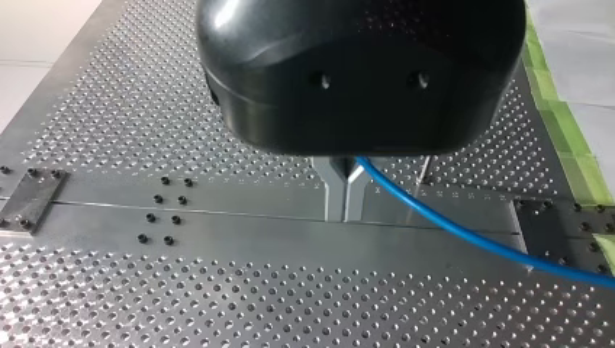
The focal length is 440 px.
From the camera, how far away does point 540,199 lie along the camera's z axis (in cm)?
56.9

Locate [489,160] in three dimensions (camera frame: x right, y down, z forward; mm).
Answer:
(246, -38, 614)

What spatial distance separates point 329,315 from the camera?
1.512 feet

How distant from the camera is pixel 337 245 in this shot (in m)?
0.517

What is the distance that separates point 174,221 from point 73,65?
39.2 cm

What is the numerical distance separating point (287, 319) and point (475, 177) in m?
0.317

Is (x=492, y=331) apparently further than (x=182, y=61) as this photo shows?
No

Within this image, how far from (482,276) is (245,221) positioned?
28.0 centimetres

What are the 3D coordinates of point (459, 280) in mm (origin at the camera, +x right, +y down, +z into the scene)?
(163, 103, 491)

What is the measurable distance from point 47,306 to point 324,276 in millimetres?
292

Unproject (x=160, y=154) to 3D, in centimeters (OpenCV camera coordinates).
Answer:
(-20.9, -4.6, 60.6)

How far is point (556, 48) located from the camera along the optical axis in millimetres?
808

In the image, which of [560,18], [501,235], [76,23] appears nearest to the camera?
[501,235]

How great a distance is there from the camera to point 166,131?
0.637 metres

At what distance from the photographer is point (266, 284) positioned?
0.482 metres

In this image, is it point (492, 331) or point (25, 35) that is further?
point (25, 35)

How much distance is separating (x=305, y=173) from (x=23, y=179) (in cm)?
36.0

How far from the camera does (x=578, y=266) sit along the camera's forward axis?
506 millimetres

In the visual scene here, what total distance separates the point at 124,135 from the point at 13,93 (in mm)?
1436

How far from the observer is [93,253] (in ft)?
1.653

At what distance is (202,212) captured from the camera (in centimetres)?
54.4

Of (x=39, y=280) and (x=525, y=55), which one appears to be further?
(x=525, y=55)

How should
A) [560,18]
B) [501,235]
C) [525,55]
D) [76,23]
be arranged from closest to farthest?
[501,235] → [525,55] → [560,18] → [76,23]
